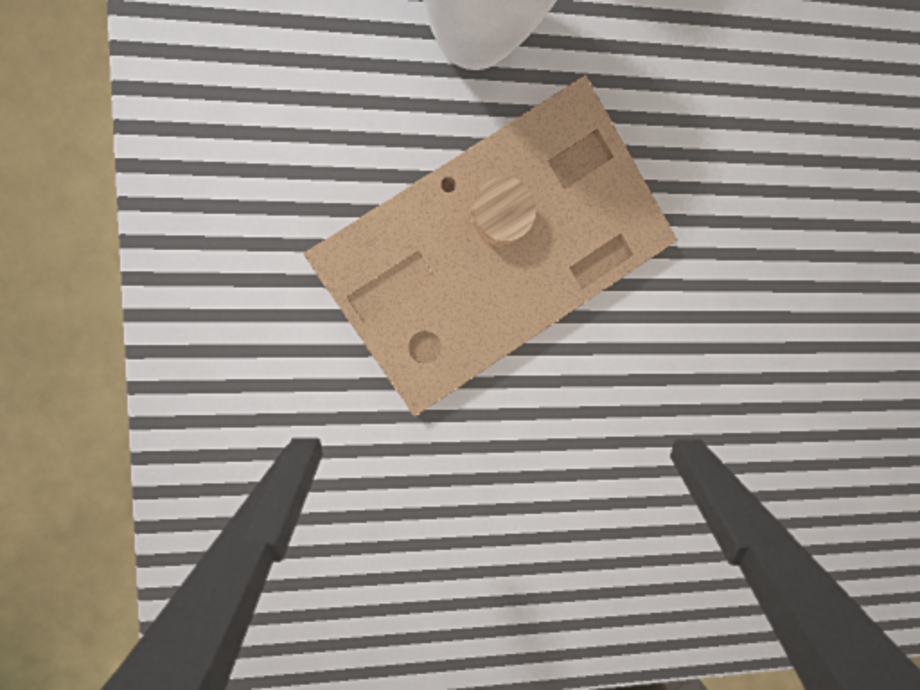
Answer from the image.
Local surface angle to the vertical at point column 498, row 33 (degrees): 7
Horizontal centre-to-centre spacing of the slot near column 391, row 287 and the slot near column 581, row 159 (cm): 11
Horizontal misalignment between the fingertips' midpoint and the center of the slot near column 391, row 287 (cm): 6
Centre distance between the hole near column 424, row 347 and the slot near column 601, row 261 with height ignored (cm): 10
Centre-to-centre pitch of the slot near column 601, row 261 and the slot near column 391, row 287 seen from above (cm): 10
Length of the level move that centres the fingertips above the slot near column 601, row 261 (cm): 10
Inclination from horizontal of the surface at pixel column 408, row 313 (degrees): 0
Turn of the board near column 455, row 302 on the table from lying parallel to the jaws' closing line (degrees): 33
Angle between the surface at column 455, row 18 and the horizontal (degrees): 84
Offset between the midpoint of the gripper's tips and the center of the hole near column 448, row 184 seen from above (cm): 10
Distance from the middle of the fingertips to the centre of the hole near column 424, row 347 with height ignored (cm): 3
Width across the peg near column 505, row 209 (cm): 3
